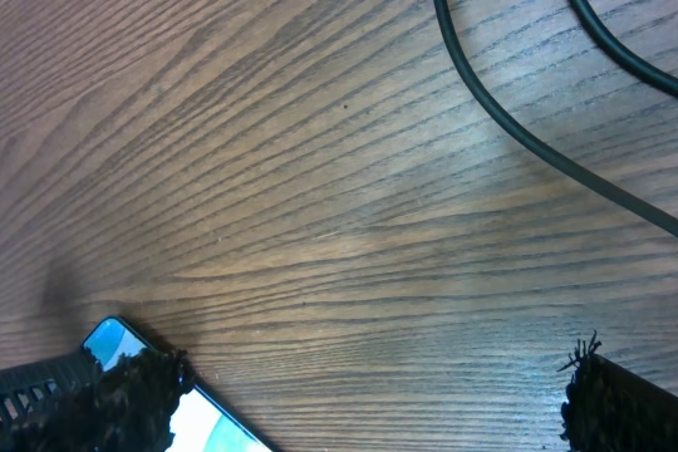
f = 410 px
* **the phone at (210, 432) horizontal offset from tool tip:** Left: 10 cm
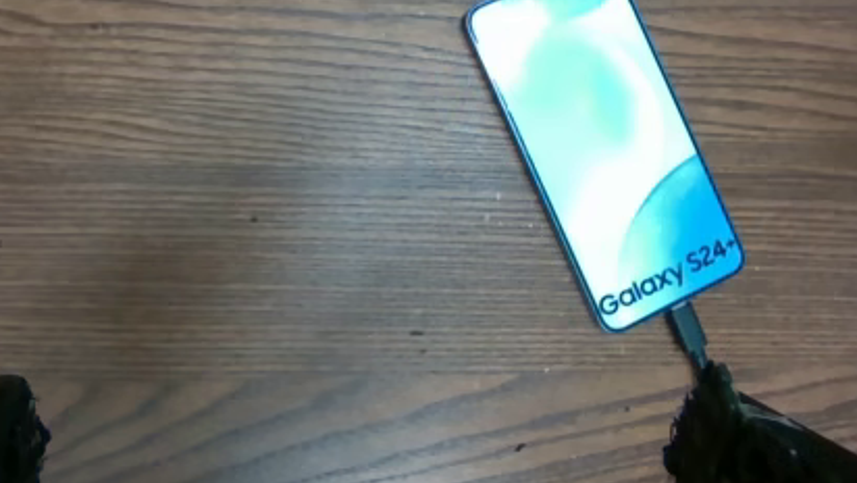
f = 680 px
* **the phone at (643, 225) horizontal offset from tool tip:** Right: 12 cm
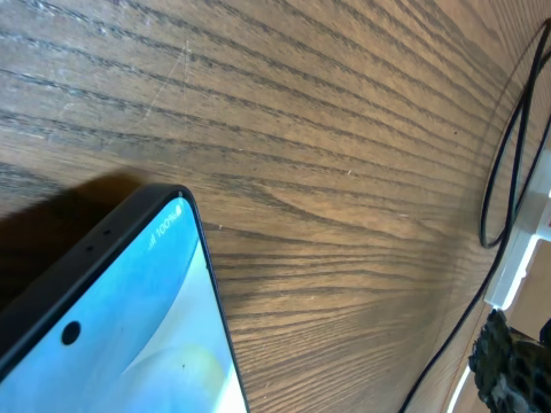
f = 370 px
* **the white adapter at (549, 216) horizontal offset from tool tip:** Right: 28 cm
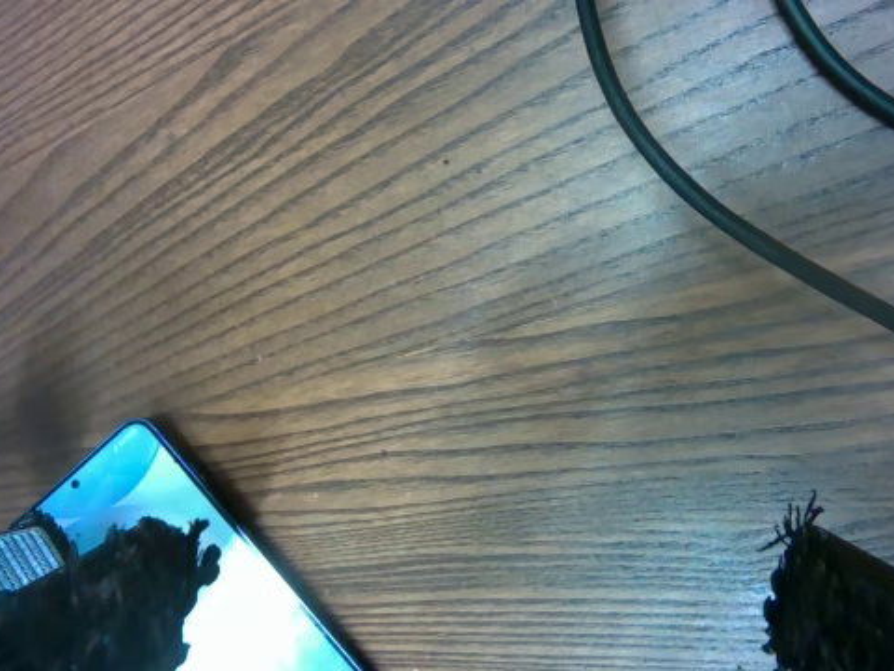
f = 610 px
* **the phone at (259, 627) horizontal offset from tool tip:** Left: 9 cm
